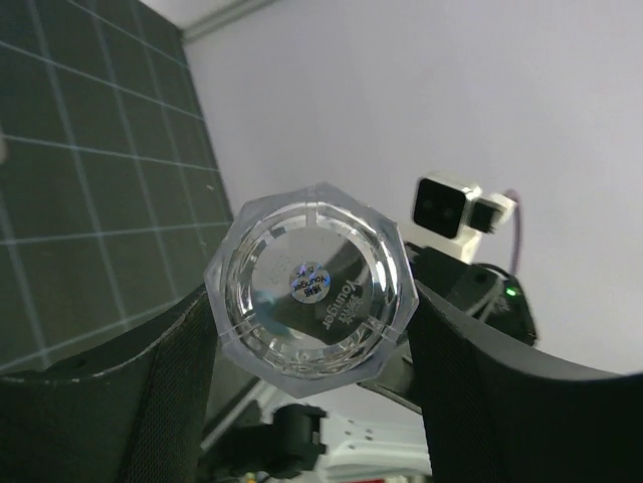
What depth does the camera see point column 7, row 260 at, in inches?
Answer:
14.2
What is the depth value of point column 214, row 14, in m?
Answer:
0.820
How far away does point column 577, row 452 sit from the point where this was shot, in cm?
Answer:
5.7
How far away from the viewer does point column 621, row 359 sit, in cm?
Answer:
70.7
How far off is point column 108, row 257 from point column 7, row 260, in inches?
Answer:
4.6
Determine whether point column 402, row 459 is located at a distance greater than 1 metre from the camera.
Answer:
No.
